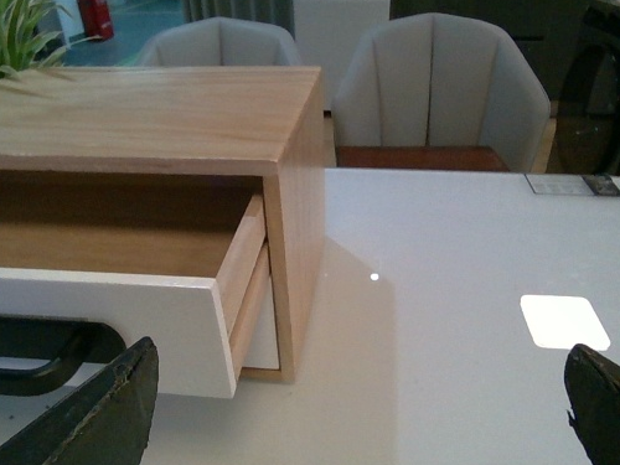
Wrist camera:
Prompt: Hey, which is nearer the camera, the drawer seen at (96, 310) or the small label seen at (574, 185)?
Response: the drawer

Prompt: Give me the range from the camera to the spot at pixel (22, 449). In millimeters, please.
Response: roughly 68 millimeters

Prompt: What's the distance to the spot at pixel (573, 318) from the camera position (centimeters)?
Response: roughly 52.4 centimeters

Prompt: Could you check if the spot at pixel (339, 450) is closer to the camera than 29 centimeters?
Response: no

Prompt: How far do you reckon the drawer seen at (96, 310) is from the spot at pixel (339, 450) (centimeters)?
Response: roughly 23.5 centimeters

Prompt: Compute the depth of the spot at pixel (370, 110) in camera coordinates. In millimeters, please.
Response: roughly 1175 millimeters

